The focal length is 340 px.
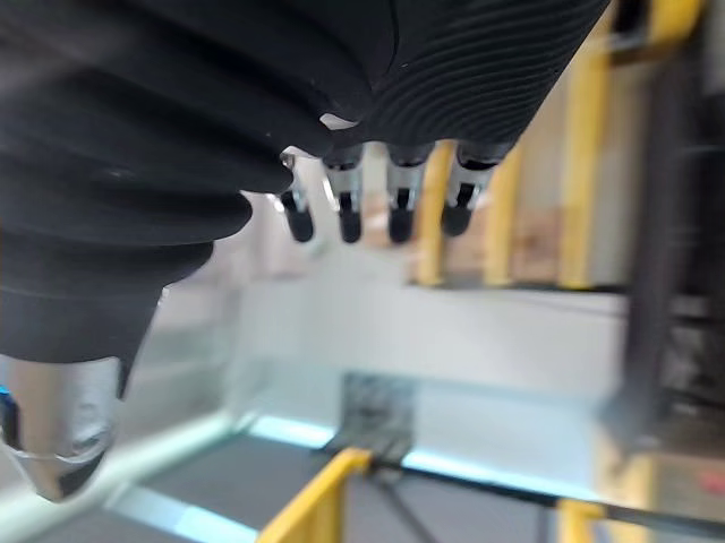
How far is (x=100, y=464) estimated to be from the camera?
0.158m

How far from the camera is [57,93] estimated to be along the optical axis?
38 millimetres

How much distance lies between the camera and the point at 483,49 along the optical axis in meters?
0.068

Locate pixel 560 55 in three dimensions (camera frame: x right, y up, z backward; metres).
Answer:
(0.043, 0.047, -0.071)

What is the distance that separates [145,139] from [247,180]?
2.3 centimetres

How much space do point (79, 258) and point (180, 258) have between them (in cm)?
2.0

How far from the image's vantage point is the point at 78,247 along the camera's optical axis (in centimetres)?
6.1

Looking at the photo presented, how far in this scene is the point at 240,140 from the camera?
0.063 m

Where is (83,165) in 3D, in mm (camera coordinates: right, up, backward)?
(-40, 17, -50)

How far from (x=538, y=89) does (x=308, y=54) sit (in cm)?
6.0

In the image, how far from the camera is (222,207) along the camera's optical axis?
0.073 metres

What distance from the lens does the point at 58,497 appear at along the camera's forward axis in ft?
0.497

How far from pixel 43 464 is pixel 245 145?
158 millimetres

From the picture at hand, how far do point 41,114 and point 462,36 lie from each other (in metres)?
0.069

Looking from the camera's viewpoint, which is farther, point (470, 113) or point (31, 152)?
point (470, 113)

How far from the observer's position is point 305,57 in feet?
0.167

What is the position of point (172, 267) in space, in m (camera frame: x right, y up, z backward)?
(-0.041, 0.004, -0.077)

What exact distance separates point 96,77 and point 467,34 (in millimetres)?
62

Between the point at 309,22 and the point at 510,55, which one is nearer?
the point at 309,22

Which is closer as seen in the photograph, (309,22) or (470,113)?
(309,22)

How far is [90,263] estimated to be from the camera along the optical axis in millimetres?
62
